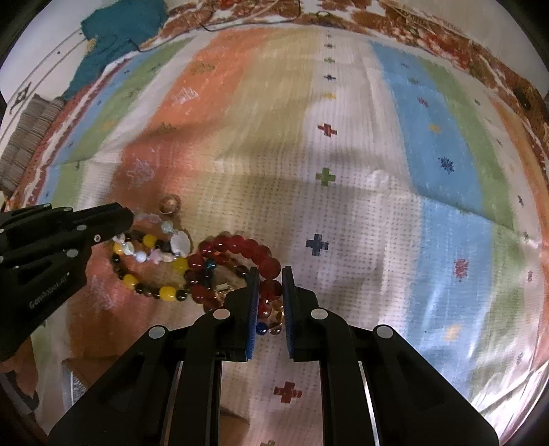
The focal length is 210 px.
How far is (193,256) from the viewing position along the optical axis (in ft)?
0.501

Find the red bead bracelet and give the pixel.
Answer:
(239, 247)

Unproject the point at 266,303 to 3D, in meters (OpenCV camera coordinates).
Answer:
(-0.004, 0.049, 0.124)

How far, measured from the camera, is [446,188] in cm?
15.6

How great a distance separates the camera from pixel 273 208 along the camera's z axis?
163 millimetres

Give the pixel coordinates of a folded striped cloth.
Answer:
(27, 136)

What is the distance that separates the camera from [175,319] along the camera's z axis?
0.463ft

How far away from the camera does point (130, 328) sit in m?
0.137

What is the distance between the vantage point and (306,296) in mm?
94

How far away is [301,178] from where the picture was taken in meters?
0.169

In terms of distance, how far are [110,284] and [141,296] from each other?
40 millimetres

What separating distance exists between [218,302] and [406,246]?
0.147 meters

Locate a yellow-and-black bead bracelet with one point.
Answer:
(147,277)

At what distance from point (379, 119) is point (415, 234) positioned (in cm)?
13.0

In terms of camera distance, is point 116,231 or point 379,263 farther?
point 379,263

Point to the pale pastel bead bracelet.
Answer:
(164,236)

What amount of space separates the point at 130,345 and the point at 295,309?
0.162 metres

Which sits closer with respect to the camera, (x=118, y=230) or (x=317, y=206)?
(x=118, y=230)

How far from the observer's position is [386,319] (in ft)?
0.415

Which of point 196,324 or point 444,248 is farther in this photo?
point 444,248

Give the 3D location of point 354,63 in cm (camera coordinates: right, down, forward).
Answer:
(12.2, -24.2, 23.4)
